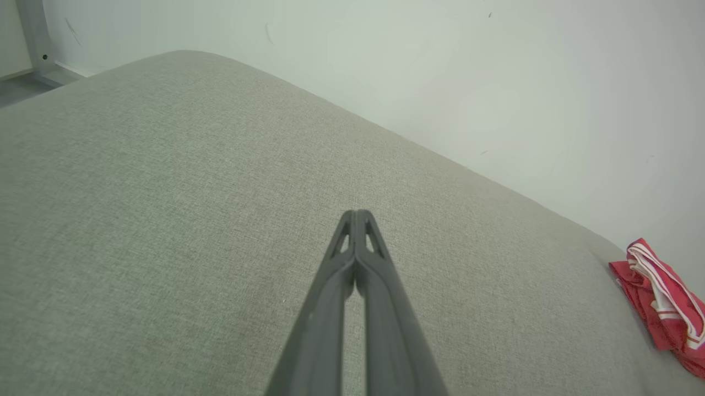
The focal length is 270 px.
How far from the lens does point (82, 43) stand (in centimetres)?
60.5

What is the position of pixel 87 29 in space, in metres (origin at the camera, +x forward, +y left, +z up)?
(0.586, 0.612, 0.378)

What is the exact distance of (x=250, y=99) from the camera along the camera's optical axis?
34.6 cm

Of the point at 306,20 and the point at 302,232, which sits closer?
the point at 302,232

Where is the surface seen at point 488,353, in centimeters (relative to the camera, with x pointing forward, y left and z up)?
(21.8, -11.6, -13.6)

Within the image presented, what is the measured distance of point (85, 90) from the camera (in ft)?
0.852

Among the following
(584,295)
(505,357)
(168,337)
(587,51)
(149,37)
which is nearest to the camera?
(168,337)

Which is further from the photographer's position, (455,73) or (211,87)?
(455,73)

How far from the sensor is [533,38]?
0.515m

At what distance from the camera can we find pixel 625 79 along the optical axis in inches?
21.11

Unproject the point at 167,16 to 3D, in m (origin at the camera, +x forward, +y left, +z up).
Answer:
(0.559, 0.394, 0.378)

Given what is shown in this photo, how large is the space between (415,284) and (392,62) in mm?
492

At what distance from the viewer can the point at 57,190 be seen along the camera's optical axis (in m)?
0.171

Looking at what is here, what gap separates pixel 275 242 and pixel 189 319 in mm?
74

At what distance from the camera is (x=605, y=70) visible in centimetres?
53.1

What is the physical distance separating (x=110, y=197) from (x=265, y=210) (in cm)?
10.7

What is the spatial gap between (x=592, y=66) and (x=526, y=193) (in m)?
0.330

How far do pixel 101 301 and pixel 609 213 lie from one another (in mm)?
1061

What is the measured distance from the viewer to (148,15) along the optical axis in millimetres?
560

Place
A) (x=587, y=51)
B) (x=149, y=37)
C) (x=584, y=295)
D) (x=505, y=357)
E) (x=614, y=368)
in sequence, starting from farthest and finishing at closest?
(x=149, y=37)
(x=587, y=51)
(x=584, y=295)
(x=614, y=368)
(x=505, y=357)

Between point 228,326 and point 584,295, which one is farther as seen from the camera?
point 584,295

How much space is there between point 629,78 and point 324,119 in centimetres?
66.5

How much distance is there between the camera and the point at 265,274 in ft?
0.625
